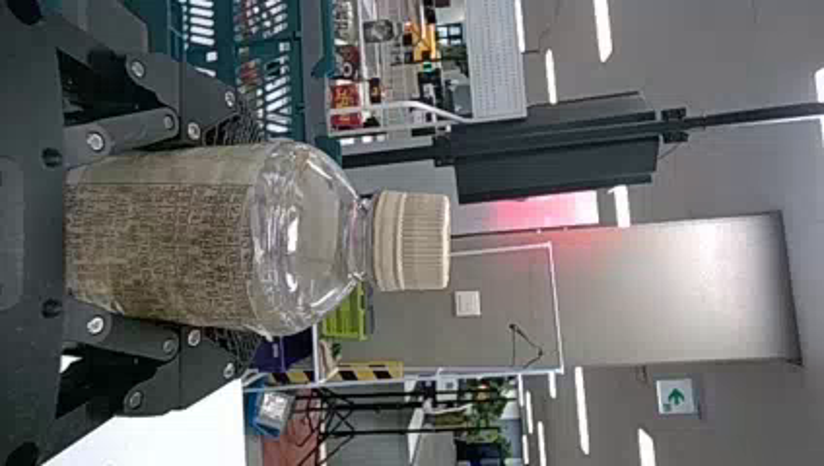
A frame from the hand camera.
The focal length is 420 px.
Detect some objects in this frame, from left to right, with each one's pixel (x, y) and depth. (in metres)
teal plastic crate: [253, 47], 0.544 m
white pegboard: [494, 55], 1.542 m
green exit sign: [675, 397], 2.885 m

